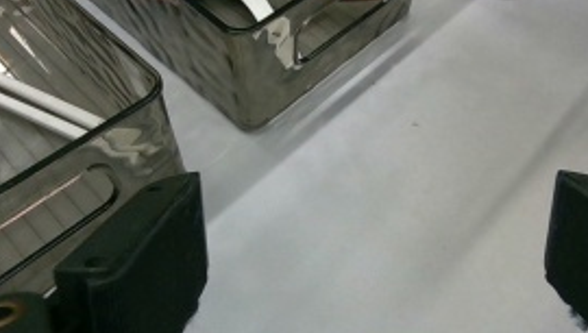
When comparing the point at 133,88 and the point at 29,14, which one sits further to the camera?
the point at 29,14

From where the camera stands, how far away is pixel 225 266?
229mm

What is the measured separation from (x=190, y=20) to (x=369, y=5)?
0.142 meters

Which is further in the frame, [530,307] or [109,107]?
[109,107]

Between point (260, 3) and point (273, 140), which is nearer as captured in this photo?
point (273, 140)

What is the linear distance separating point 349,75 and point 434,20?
0.080 m

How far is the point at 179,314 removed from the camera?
0.280 ft

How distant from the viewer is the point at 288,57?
238 millimetres

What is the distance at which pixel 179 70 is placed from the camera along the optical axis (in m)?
0.278

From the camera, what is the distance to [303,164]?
25.8 cm

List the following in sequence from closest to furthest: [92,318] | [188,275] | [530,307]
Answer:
[92,318] → [188,275] → [530,307]

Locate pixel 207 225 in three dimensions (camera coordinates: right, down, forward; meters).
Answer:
(-0.042, 0.029, 0.239)

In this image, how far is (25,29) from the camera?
0.301 m

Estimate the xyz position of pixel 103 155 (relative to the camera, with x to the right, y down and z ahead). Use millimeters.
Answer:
(-71, -4, 184)

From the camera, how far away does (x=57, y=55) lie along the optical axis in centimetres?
29.0

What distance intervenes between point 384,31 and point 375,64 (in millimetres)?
28

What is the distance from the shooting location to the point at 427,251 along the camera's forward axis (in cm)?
23.2

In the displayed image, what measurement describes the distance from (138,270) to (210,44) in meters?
0.170

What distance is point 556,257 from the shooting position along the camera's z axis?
90mm

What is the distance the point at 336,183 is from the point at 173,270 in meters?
0.175

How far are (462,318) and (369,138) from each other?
10.8 centimetres

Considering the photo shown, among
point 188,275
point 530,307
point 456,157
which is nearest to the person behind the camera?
point 188,275

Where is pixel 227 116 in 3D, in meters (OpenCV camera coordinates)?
(-0.037, -0.028, 0.271)
